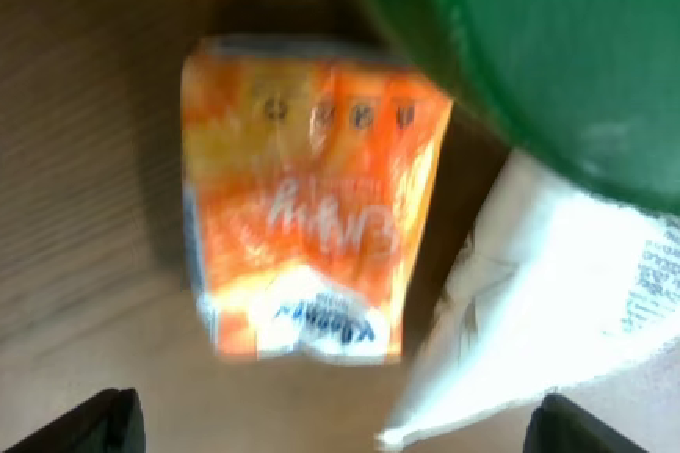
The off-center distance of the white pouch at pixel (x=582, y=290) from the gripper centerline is 6.0 centimetres right.
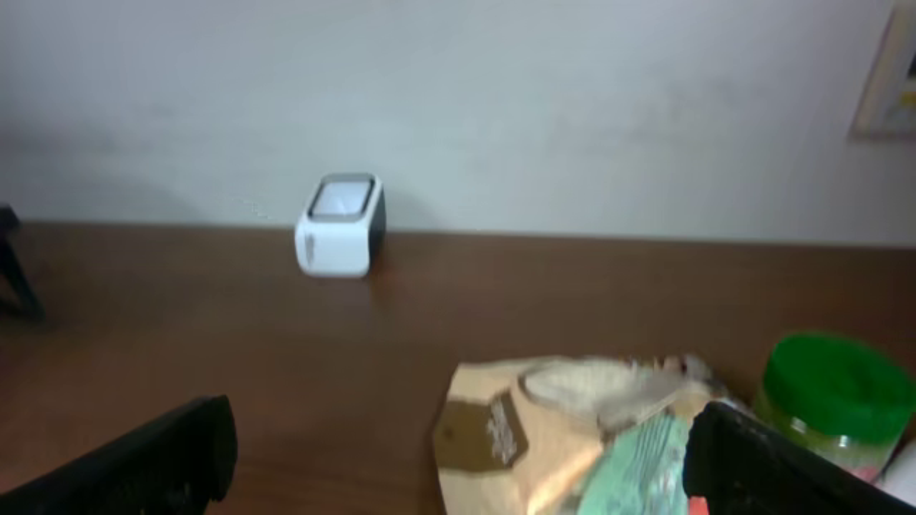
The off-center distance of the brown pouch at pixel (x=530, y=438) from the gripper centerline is 4.7 centimetres right.
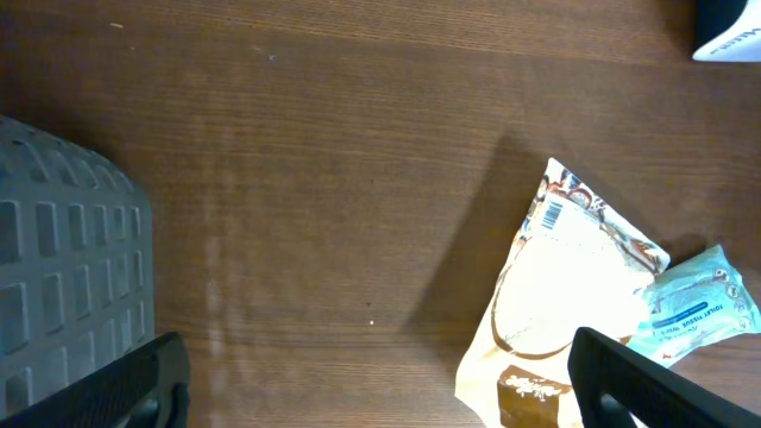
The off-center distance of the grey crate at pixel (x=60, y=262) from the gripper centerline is 16.6 centimetres left.
